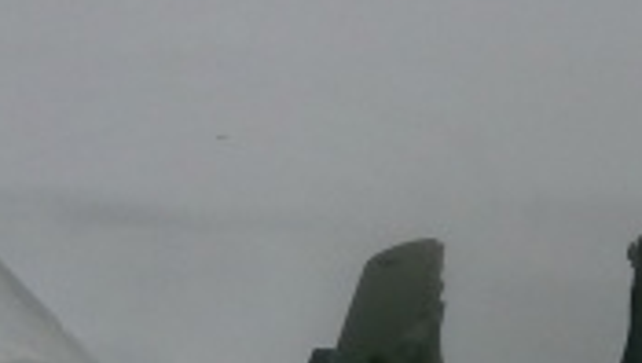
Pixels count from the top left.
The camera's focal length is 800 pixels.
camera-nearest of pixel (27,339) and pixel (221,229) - pixel (27,339)
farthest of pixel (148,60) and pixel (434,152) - pixel (148,60)
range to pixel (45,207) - 265 mm
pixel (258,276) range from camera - 217 mm
